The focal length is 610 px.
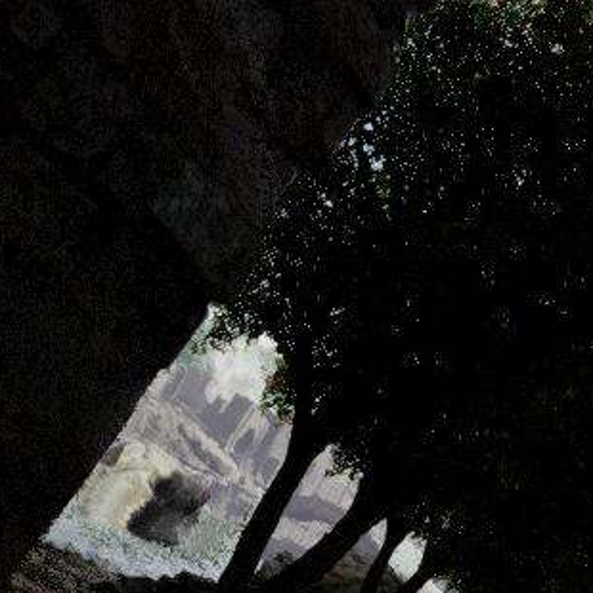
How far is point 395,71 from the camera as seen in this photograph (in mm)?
3359

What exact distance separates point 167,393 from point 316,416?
70.4m

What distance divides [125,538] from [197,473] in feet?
95.7

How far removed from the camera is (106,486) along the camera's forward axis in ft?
84.4

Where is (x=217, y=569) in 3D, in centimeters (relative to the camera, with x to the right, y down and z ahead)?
(-395, 1259, 2947)

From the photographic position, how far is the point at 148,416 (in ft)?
168

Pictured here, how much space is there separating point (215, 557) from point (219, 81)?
32.7 m

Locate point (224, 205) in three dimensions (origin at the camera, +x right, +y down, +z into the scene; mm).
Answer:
(-348, -426, 2782)

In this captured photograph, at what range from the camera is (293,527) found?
68.2m

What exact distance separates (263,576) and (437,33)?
20403mm

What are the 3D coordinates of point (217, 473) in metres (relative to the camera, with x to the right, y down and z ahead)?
(-7.73, 16.02, 57.21)

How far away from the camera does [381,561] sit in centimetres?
1700

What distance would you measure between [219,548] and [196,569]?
8.78 metres

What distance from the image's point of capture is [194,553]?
3029cm

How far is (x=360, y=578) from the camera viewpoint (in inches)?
987

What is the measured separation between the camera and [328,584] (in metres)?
25.7

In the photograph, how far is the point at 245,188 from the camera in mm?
2869
